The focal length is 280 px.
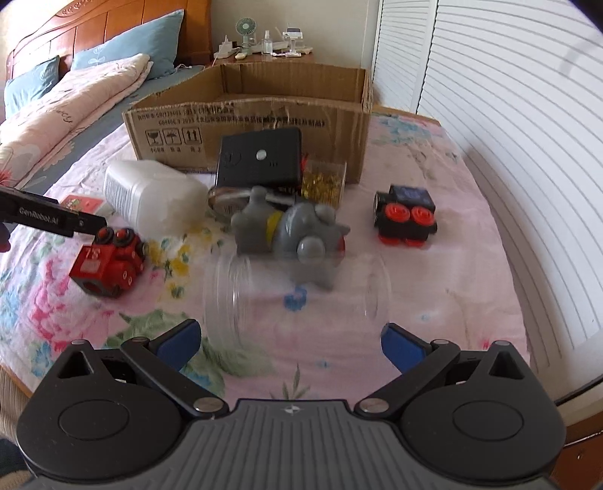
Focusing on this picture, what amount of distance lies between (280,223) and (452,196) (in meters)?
0.20

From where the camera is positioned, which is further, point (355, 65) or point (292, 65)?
point (355, 65)

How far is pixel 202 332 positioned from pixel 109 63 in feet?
4.47

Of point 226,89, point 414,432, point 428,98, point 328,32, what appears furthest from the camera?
point 328,32

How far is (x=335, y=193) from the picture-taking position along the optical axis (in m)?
0.21

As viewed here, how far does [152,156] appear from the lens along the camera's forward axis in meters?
0.27

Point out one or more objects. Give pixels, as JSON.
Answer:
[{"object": "folded quilt", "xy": [68, 101]}]

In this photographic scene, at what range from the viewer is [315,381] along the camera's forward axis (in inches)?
5.63

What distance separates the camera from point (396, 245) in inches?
8.32

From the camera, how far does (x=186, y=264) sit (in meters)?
0.20

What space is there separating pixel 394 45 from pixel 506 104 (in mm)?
821

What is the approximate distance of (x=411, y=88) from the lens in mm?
764

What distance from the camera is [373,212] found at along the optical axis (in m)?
0.23

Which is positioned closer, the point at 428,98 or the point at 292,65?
the point at 292,65

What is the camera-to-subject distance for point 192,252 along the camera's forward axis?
0.675 feet

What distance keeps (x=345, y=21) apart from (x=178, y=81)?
916 millimetres

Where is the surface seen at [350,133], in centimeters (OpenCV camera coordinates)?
(4.8, -10.4, 21.5)

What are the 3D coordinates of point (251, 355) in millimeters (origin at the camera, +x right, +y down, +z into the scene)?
(-23, 55, 153)
